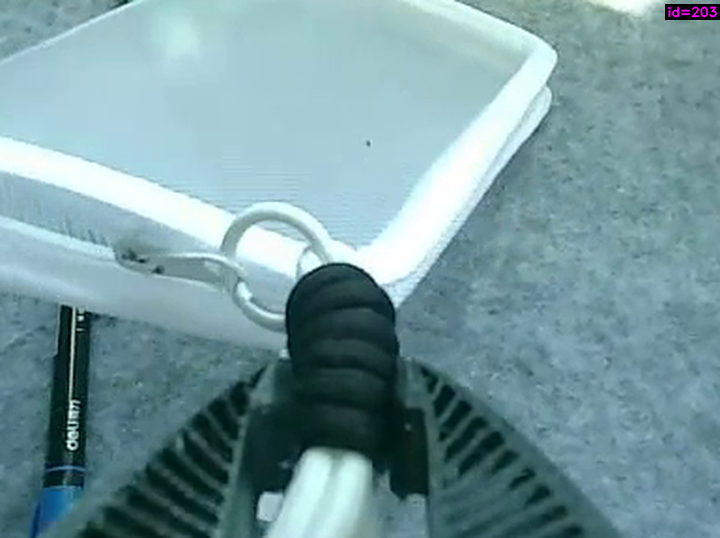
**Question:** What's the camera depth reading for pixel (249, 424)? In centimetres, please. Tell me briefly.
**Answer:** About 11.4 centimeters from the camera.

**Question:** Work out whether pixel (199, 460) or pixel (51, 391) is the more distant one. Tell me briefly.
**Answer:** Pixel (51, 391) is farther.

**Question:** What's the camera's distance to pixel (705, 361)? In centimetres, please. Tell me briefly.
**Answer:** Estimated at 27.2 centimeters.

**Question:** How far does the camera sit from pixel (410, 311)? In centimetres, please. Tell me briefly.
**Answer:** Looks like 27.9 centimeters.

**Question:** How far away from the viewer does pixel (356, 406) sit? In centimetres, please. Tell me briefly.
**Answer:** About 12.1 centimeters from the camera.

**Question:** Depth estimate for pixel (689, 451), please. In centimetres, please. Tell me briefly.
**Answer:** 25.8 centimeters from the camera.

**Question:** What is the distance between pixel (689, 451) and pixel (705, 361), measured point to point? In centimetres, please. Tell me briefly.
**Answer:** It comes to 3.1 centimeters.

